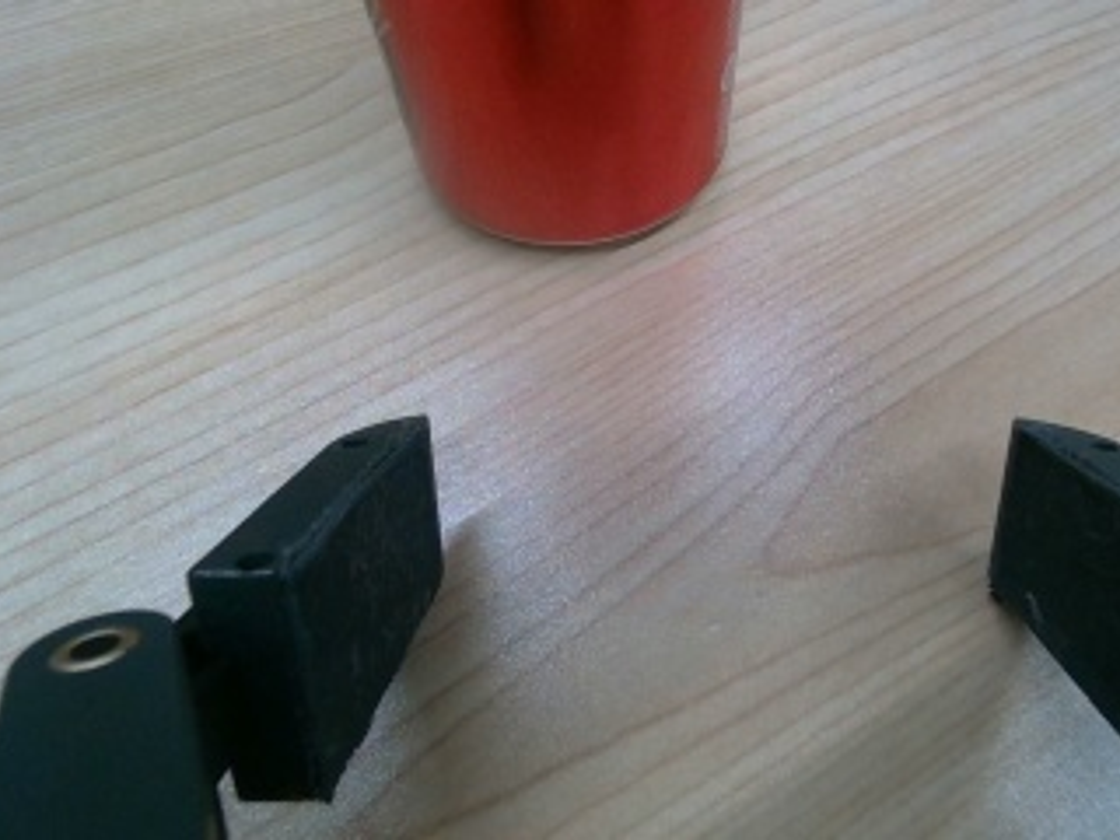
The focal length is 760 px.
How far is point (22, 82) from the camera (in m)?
0.152
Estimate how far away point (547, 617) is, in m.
0.101
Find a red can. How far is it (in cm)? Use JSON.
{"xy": [565, 96], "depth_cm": 10.6}
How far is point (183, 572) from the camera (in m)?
0.103
